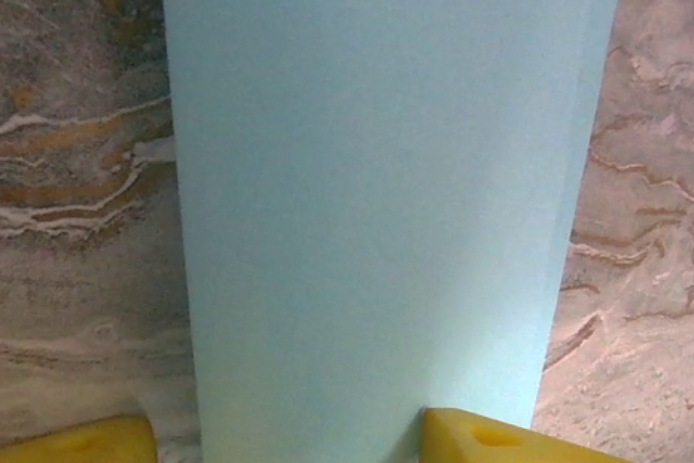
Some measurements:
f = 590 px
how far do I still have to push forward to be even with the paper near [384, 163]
1.5 cm

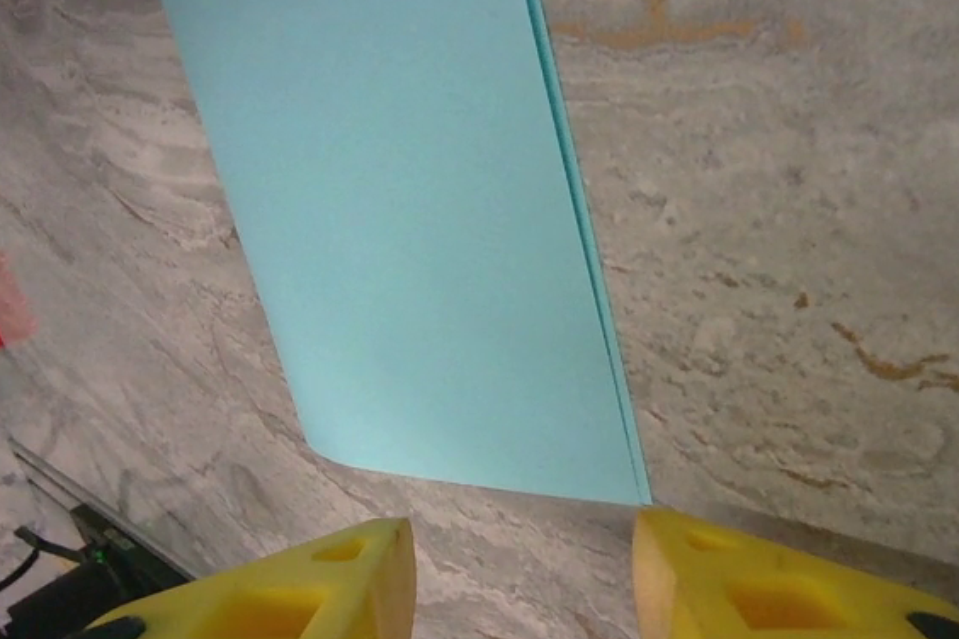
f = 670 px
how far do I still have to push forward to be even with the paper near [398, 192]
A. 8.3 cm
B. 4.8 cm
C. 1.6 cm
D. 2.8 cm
B.

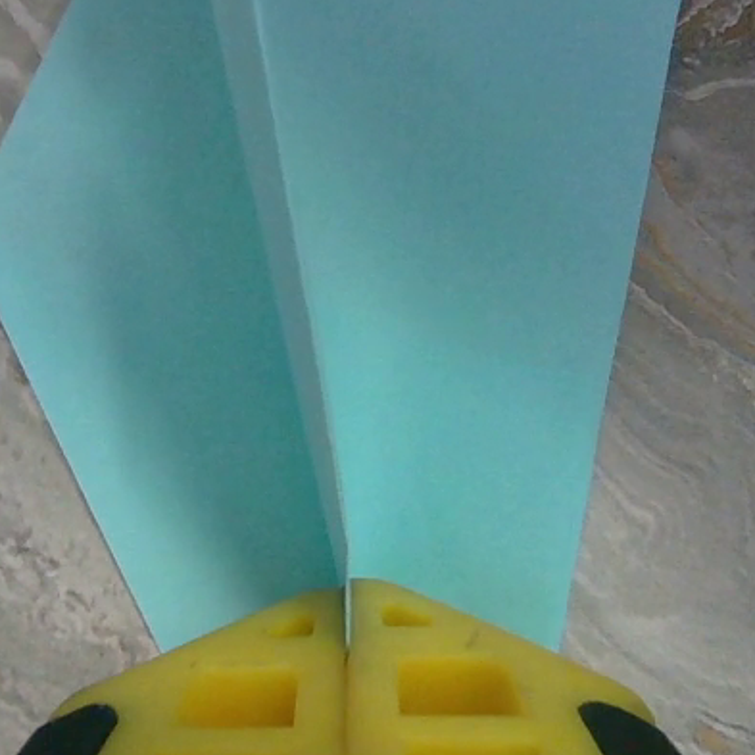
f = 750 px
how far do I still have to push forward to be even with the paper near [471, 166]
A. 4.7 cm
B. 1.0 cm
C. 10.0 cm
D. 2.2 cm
A.

